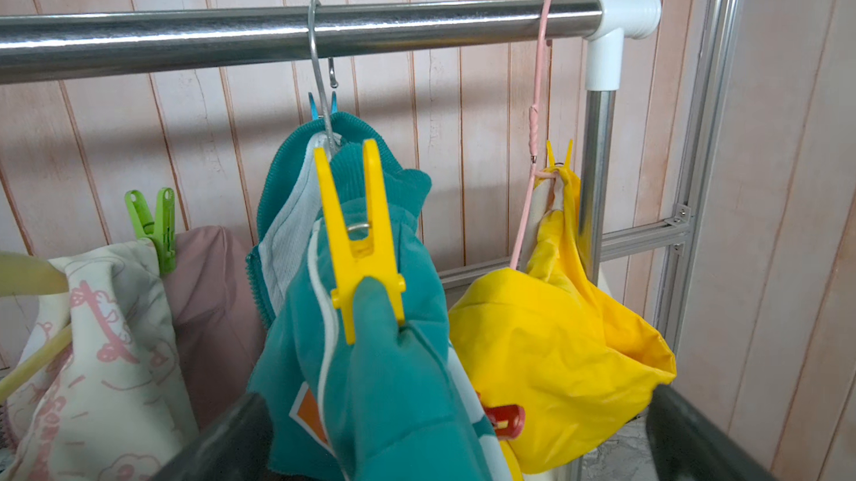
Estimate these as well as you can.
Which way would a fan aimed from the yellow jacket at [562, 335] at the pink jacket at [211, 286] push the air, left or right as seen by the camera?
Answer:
left
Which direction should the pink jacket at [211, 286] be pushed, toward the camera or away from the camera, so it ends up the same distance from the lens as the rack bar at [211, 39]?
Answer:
toward the camera
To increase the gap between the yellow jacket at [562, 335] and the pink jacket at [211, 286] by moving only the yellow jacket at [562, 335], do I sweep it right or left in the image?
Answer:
right
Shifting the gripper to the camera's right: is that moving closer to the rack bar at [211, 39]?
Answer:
no
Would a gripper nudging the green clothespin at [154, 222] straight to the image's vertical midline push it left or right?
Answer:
right
